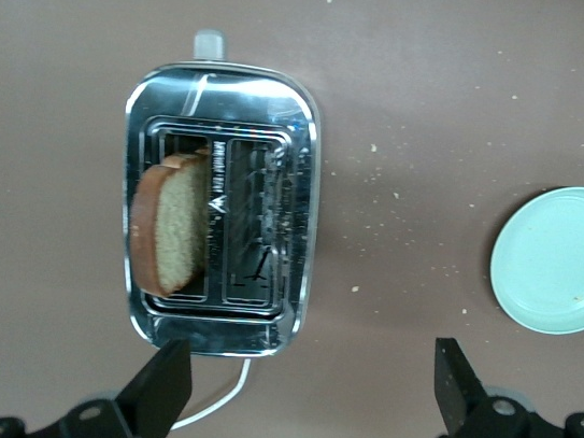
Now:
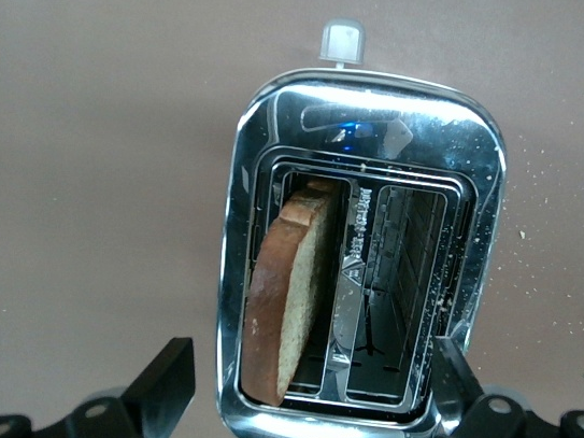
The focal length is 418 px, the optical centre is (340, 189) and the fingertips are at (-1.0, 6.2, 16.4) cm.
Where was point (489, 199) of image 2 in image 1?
[305, 144]
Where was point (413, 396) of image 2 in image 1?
[274, 298]
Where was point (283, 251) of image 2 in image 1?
[154, 180]
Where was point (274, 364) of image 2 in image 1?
[152, 258]
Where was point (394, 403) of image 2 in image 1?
[261, 303]
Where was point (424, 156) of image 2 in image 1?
[255, 116]
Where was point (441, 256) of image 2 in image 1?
[278, 188]
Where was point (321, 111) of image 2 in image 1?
[183, 89]
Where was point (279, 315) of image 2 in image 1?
[152, 223]
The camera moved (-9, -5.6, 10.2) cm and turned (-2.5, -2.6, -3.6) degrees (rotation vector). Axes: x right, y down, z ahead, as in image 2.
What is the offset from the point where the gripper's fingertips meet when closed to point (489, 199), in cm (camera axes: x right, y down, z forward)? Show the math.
Same point in image 1: (305, 144)
Lens distortion: small
Without the rotation = (305, 144) rotated by (2.5, 2.6, 3.6) degrees = (327, 124)
Parallax in x = 327 − 489 = -162 px
Pixels from centre = 327 − 340 = -13 px
Depth = (focal length × move right − pixels from centre × move ahead) / parallax = (418 × (-9) − (-13) × 10.2) / (-162) = (-3762 − (-132.6)) / (-162) = -3629.4 / (-162) = 22.4 cm
Right of the camera = (x − centre x) × depth / focal length = (489 − 340) × 22.4 / 418 = 8.0 cm
Down from the camera = (y − centre y) × depth / focal length = (199 − 189) × 22.4 / 418 = 0.5 cm
Offset = (right, down, depth) − fingertips = (8.0, 0.5, 22.4) − (-1.0, 6.2, 16.4) = (9.0, -5.7, 6.0) cm
Between the fingers? no
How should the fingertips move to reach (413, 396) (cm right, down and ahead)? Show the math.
Same point in image 1: (274, 298)
Lens distortion: small
Without the rotation = (274, 298) rotated by (2.5, 2.6, 3.6) degrees = (288, 274)
Parallax in x = 288 − 413 = -125 px
Pixels from centre = 288 − 340 = -52 px
Depth = (focal length × move right − pixels from centre × move ahead) / parallax = (418 × (-9) − (-52) × 10.2) / (-125) = (-3762 − (-530.4)) / (-125) = -3231.6 / (-125) = 25.9 cm
Right of the camera ≈ 4.6 cm
Down from the camera ≈ 12.9 cm
Offset = (right, down, depth) − fingertips = (4.6, 12.9, 25.9) − (-1.0, 6.2, 16.4) = (5.6, 6.7, 9.5) cm
Between the fingers? no
